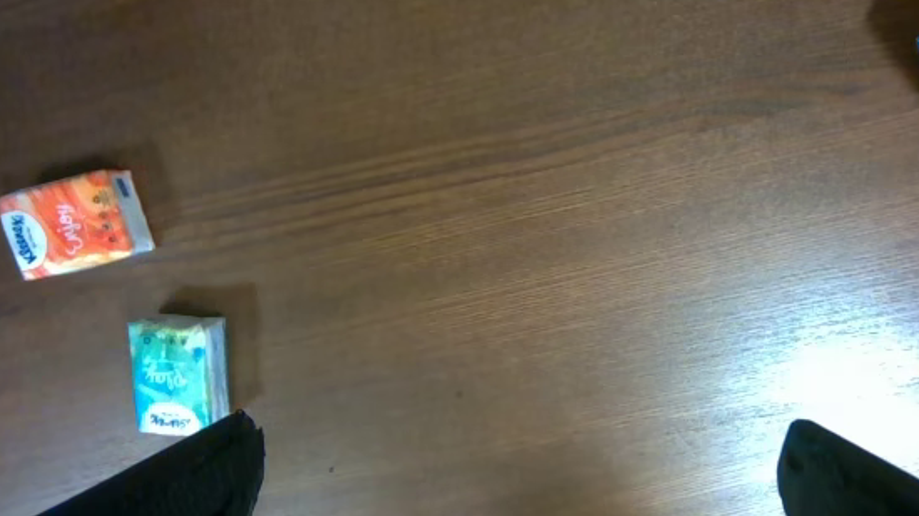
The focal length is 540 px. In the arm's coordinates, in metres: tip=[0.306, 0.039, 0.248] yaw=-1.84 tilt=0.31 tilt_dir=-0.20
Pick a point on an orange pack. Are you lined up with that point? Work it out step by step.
Orange pack: at (76, 224)
Going straight down, the gripper lands at: (528, 255)
Offset right in the image ≈ -0.277 m
Offset up in the image ≈ 0.020 m
Image right, in the arm's axes = (cos(yaw), sin(yaw)) = (cos(-1.84), sin(-1.84)) = (-0.266, -0.964)
Image up, in the arm's axes = (-sin(yaw), cos(yaw)) = (0.964, -0.266)
Move = offset right × image right + offset up × image up = -0.277 × (-0.266, -0.964) + 0.020 × (0.964, -0.266) = (0.093, 0.262) m
Goal = tip + move = (0.306, 0.039) + (0.093, 0.262) = (0.399, 0.301) m
Distance to move = √(0.093² + 0.262²) = 0.278 m
Lined up (within 0.02 m)? 0.278 ≥ 0.02, so no
